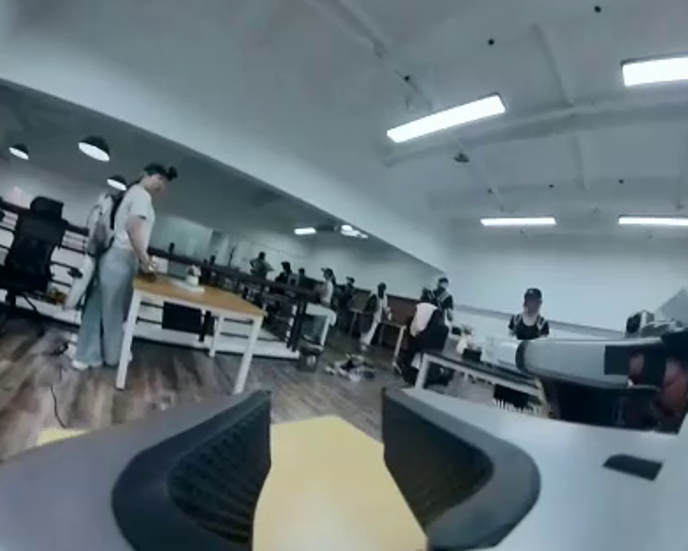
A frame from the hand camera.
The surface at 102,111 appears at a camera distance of 183.4cm.
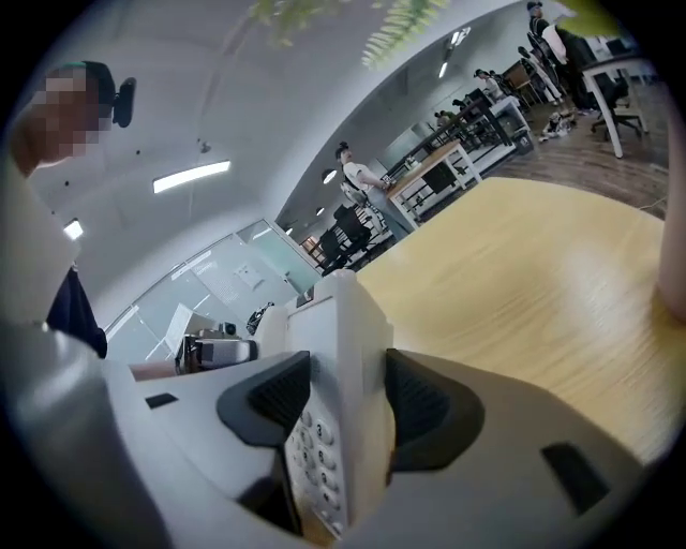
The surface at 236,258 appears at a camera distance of 279.6cm.
